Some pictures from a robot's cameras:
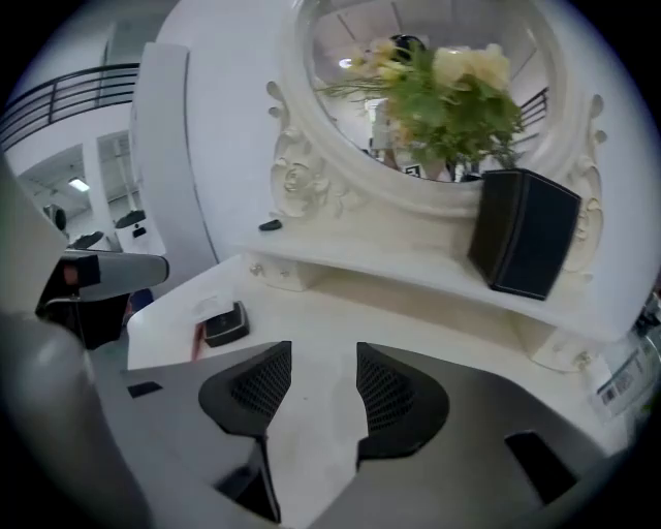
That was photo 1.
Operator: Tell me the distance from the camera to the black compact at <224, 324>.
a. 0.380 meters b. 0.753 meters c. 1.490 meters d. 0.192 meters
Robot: d
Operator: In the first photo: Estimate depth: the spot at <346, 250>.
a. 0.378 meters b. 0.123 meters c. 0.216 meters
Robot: c
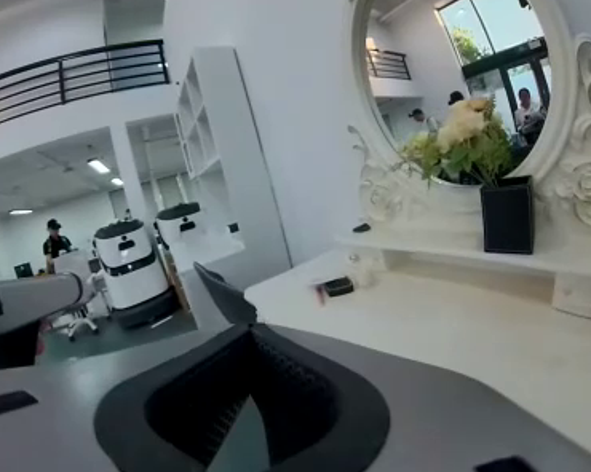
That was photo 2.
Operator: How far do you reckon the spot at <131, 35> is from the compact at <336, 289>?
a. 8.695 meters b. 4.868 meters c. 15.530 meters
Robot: b
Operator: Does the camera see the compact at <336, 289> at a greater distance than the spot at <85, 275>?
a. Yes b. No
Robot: b
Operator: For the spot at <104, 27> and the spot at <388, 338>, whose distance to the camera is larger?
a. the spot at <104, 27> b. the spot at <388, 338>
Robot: a
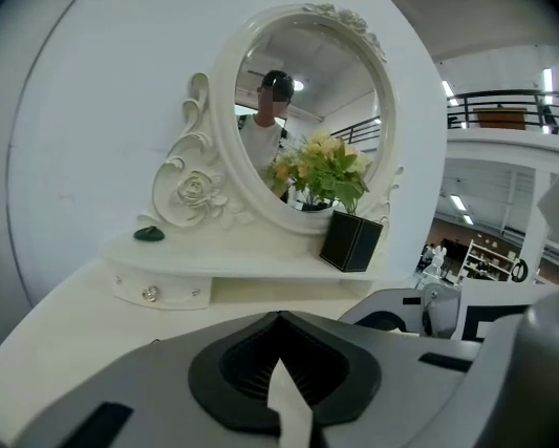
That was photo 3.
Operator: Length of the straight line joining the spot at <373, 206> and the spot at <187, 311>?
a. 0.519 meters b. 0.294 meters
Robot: a
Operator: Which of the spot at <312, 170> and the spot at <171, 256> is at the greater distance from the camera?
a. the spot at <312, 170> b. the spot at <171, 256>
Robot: a
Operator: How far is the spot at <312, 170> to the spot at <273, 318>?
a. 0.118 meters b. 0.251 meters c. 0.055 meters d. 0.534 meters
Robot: b
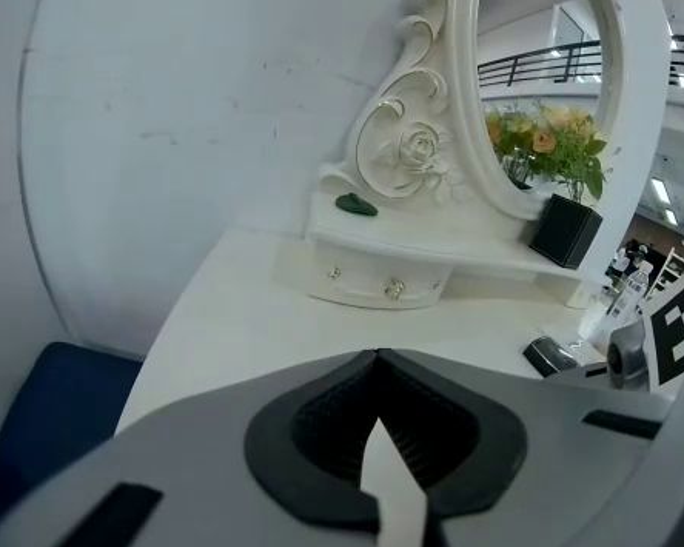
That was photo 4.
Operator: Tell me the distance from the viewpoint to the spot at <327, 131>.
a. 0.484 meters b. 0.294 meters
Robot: b
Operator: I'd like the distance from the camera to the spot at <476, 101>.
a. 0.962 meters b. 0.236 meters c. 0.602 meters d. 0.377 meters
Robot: b
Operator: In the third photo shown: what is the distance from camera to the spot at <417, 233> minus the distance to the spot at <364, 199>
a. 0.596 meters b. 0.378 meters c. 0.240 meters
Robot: c
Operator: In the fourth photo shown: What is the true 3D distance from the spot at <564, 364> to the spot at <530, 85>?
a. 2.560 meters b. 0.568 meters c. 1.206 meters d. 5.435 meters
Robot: d
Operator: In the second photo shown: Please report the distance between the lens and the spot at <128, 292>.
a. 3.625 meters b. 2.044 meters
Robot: b
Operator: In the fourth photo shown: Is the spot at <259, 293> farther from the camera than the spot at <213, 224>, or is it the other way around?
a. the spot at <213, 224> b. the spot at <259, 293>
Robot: a
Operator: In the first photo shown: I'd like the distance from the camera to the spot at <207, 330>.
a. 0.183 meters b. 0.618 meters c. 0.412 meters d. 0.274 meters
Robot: a
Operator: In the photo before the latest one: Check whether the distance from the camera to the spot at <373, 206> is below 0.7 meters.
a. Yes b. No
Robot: a
